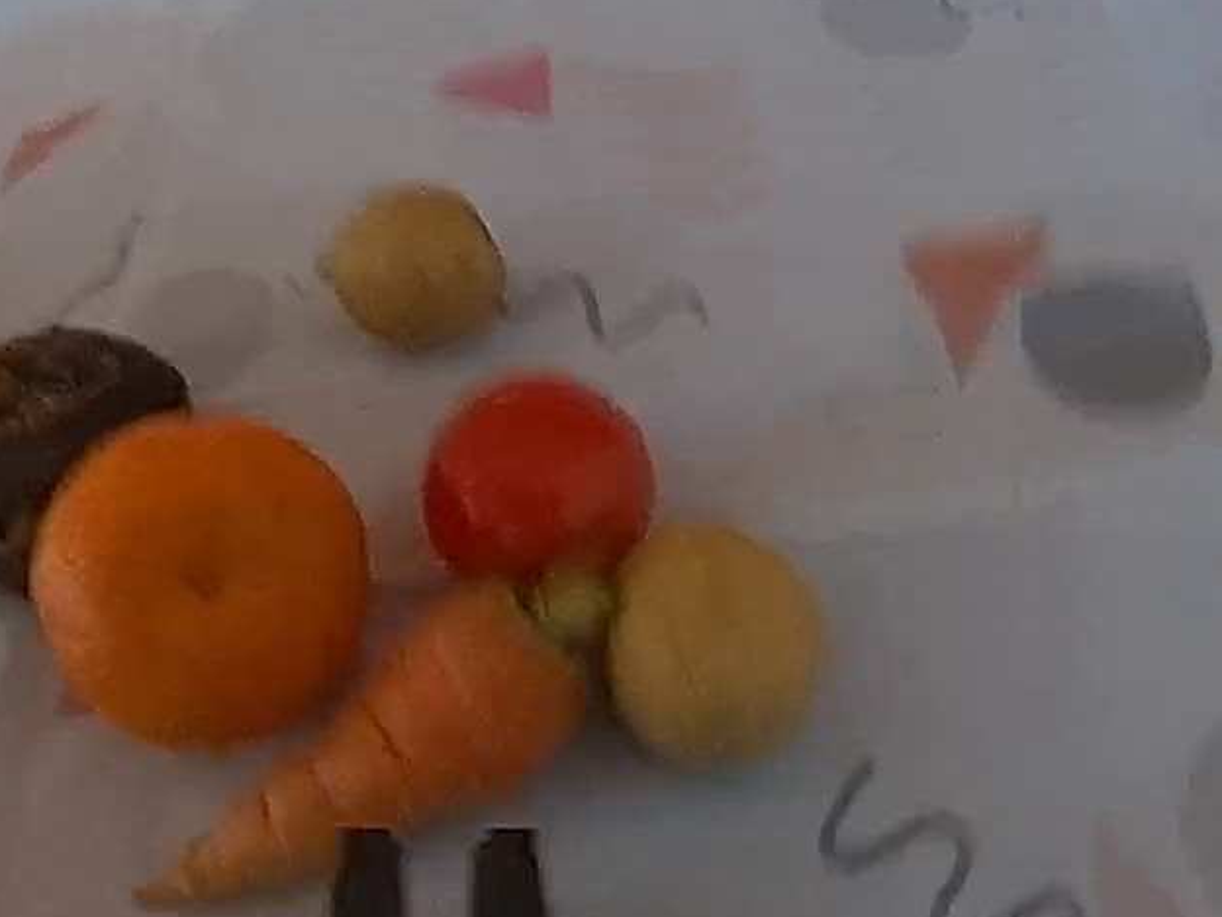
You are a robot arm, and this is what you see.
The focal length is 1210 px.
Which side of the image centre is crowded by the small tan fruit at (x=412, y=267), left or right?
(A) right
(B) left
=> B
Would the small tan fruit at (x=412, y=267) have a smaller row number than the carrot in an image array where row 0 is the top?
(A) no
(B) yes
=> B
